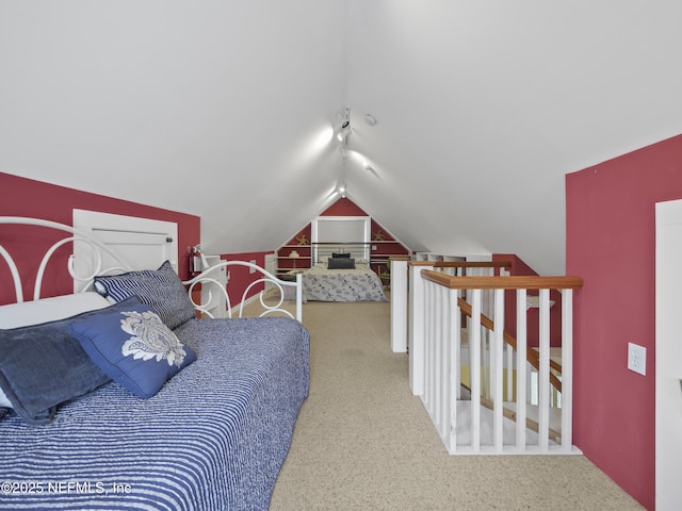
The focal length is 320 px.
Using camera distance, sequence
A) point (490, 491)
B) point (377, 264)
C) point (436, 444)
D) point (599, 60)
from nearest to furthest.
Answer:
point (599, 60) < point (490, 491) < point (436, 444) < point (377, 264)

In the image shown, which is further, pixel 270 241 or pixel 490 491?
pixel 270 241

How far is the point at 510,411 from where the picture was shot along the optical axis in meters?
2.34

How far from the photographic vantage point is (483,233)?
10.2 feet

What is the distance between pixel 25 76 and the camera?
43.0 inches

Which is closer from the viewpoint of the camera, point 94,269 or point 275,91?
point 94,269

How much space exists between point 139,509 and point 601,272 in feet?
5.92

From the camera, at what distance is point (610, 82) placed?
1.09 m

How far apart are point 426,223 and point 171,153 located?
320cm

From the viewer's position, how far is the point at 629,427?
1.31 metres

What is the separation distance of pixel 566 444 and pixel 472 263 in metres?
1.44

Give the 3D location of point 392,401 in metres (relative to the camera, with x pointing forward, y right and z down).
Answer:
(2.09, 0.34, 0.96)

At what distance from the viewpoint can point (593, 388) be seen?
58.9 inches

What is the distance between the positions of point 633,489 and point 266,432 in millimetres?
1488

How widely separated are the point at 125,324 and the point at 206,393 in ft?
1.33

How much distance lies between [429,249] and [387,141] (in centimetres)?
304

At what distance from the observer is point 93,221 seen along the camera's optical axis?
1845mm

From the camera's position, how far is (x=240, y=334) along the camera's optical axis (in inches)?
70.2

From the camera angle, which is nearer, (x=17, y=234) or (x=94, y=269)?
(x=17, y=234)

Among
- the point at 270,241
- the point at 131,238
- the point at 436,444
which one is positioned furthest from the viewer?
the point at 270,241

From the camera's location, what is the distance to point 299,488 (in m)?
1.33

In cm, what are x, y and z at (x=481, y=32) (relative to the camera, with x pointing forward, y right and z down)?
(133, 58, -93)

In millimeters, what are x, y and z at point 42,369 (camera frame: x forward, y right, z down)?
(951, -887, 340)
